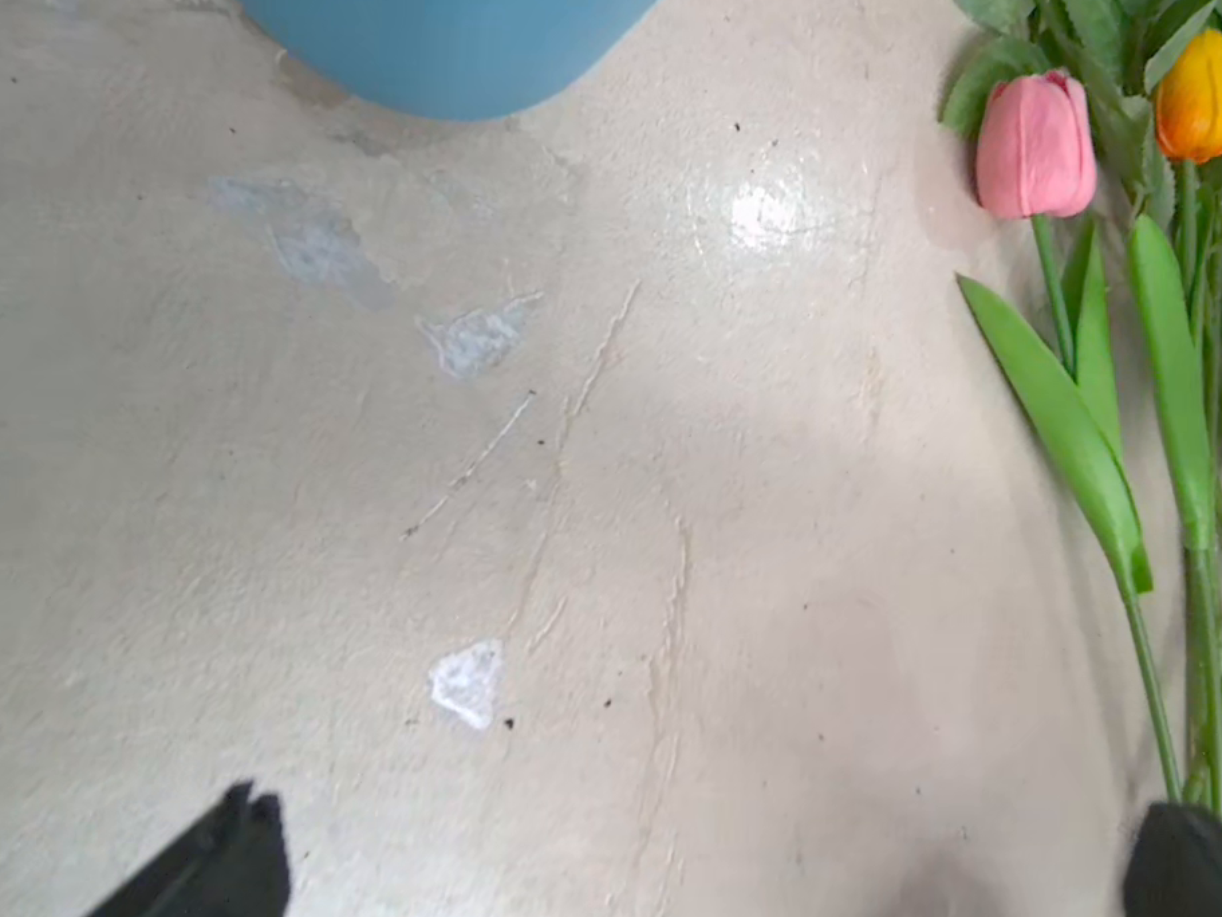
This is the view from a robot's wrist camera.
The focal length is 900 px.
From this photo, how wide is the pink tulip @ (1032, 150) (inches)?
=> 1.3 in
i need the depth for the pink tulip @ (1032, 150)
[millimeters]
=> 274 mm
